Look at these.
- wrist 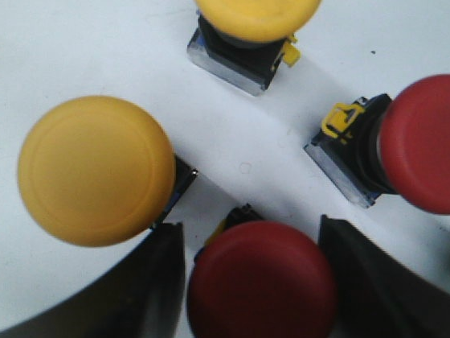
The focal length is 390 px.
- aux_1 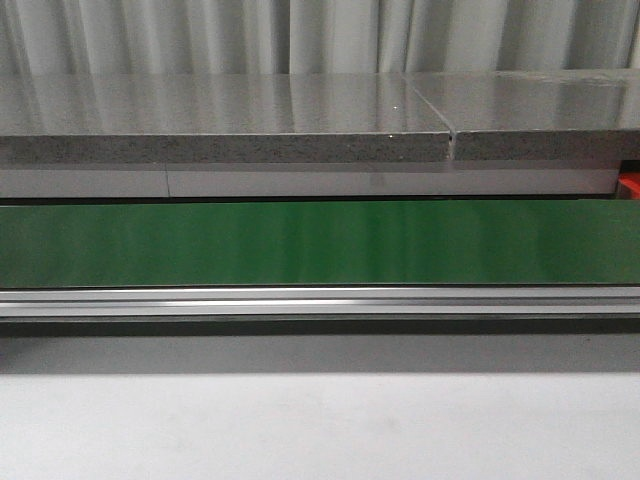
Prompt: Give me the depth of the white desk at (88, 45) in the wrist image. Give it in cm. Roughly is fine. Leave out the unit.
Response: 18

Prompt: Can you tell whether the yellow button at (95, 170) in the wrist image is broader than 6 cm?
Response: No

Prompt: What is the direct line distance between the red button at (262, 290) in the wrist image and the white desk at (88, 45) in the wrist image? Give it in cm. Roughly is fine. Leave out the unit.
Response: 14

